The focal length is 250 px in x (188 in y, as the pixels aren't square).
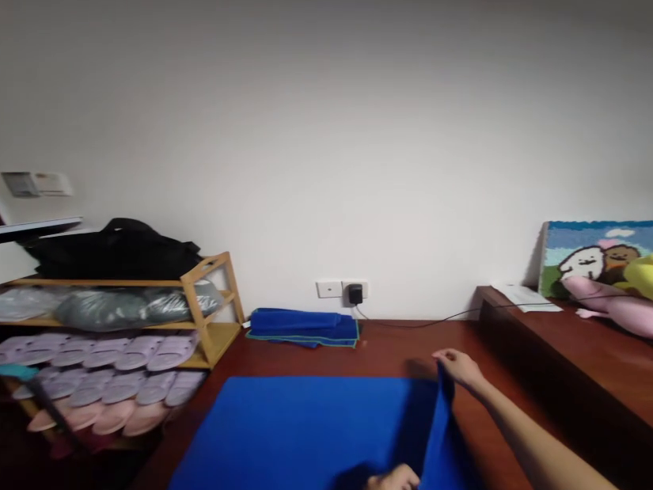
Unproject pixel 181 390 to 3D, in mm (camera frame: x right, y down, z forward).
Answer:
(-453, 602, 817)

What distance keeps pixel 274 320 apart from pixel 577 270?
97.4cm

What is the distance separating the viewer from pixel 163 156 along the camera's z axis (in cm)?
105.0

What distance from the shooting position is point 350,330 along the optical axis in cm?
84.6

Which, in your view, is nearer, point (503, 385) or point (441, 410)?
point (441, 410)

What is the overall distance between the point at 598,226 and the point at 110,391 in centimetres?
165.0

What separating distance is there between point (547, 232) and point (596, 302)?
269mm

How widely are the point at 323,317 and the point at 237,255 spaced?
19.13 inches

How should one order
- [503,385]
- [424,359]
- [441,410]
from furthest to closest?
[424,359], [503,385], [441,410]

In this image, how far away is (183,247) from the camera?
79.0 cm

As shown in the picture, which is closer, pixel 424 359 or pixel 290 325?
pixel 424 359

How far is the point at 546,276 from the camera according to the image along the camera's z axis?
76.0cm

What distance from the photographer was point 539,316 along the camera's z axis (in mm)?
685

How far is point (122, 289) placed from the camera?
72.4cm

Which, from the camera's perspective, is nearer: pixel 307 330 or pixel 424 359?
pixel 424 359

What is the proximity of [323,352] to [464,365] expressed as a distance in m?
0.391

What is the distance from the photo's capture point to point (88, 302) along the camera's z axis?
68.8 cm

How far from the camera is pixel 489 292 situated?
813mm

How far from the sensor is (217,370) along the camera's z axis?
2.390 ft

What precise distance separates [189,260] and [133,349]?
38.6cm

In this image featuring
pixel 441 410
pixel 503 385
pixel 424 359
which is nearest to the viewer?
pixel 441 410

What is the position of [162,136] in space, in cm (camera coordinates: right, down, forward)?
(-67.6, -59.1, 106.5)

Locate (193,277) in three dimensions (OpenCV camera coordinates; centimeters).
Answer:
(-32.6, 10.5, 63.5)
